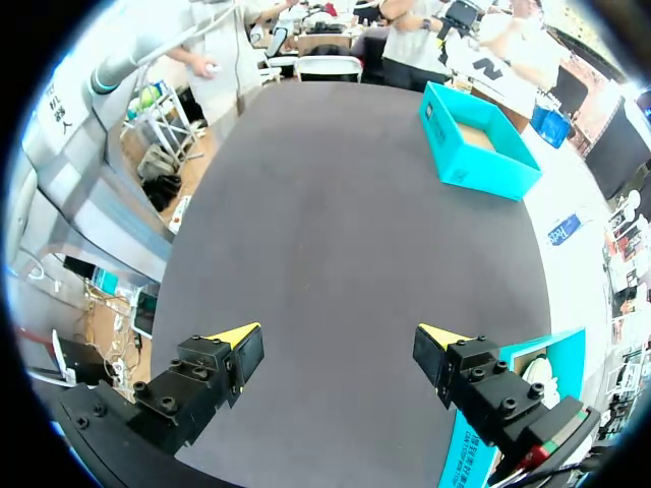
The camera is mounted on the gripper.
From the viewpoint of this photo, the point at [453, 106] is 56.9 centimeters away.
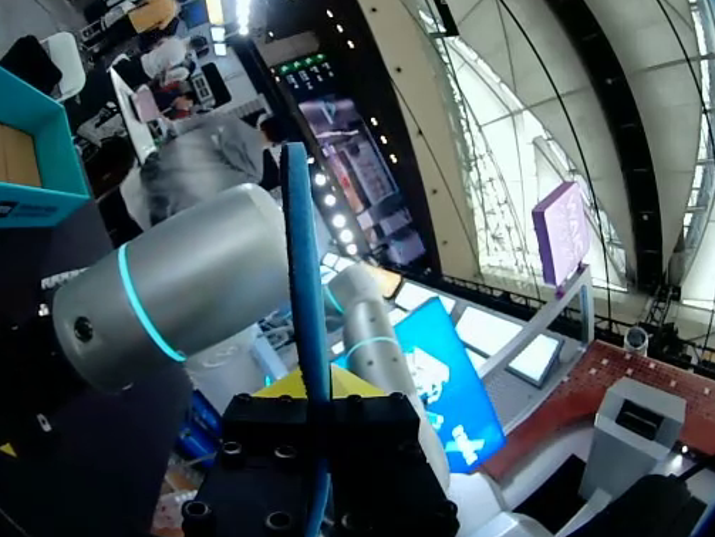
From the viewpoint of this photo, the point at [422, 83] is 488.3 centimeters away.
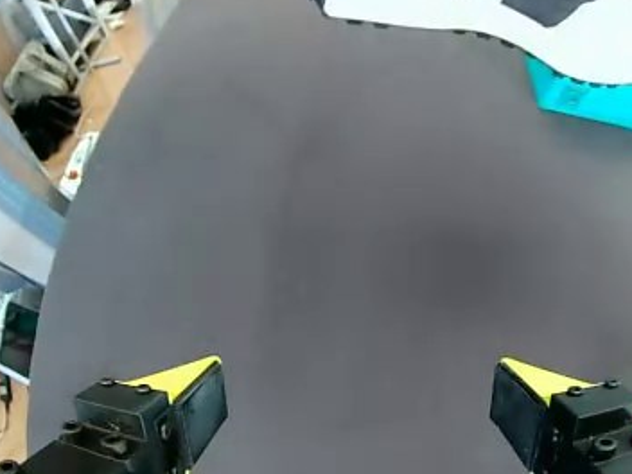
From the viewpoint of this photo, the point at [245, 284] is 39.0 centimeters away.
